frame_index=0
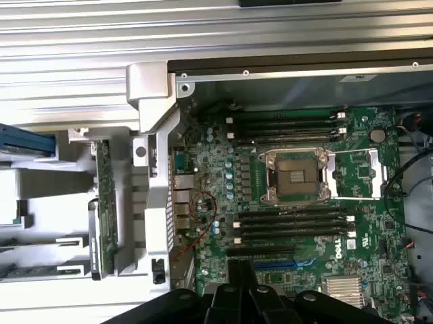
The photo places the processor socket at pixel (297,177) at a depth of 35.8 cm.
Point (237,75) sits 21.4 cm from the camera.
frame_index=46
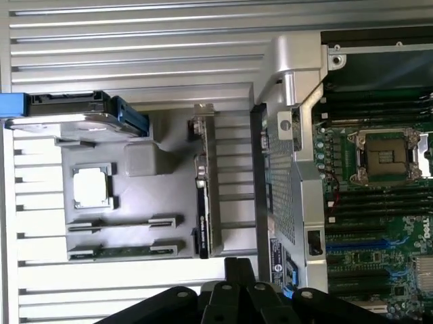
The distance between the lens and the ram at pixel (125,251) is 35.9 cm.
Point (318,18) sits 37.7 cm from the camera.
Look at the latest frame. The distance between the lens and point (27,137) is 38.2 cm.
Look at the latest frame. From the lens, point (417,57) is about 23.5 cm away.
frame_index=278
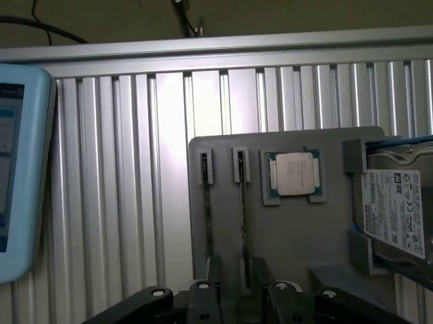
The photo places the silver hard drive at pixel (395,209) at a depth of 20.8 cm.
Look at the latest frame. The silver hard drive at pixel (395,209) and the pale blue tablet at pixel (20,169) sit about 33.4 cm from each other.
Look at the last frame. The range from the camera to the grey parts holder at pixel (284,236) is 27.9 cm.
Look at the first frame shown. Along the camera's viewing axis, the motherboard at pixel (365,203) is 35.7 cm out.
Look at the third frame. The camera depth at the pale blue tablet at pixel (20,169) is 25.3 cm.
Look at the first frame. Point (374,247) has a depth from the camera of 35.4 cm.
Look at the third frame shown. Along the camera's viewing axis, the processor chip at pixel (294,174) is 26.7 cm out.
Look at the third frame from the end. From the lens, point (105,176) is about 31.9 cm away.
